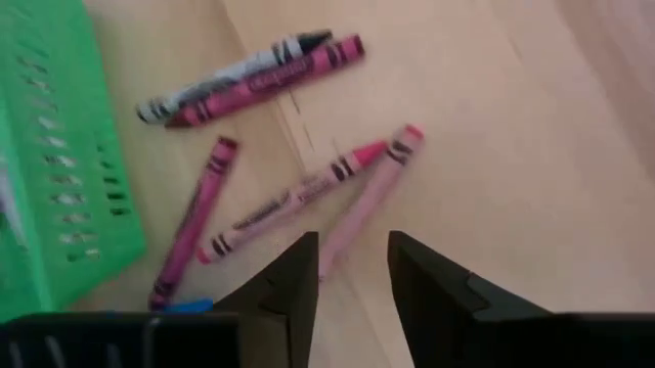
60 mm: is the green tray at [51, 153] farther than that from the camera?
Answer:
yes
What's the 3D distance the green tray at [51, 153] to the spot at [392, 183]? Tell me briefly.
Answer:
Roughly 124 mm.
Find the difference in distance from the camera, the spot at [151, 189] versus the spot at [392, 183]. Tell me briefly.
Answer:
Around 24 mm, I think.
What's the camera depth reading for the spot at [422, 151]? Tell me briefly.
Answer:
The depth is 129 mm.
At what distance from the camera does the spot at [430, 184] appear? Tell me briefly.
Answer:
The camera is 129 mm from the spot at [430, 184].
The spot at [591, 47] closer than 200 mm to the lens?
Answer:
yes
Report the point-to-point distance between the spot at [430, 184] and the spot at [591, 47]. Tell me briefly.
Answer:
It comes to 73 mm.
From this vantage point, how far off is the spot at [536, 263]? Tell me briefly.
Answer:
Maybe 121 mm.
